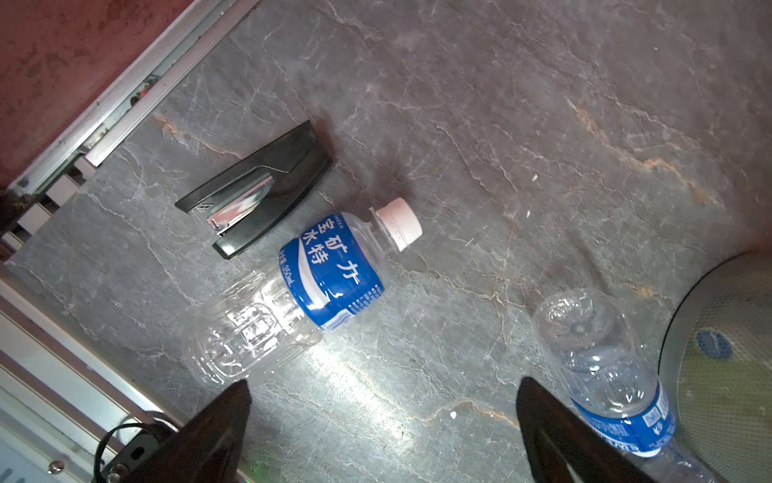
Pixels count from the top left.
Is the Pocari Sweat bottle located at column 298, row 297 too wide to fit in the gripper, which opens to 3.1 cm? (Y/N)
Y
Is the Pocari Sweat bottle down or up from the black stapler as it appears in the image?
down
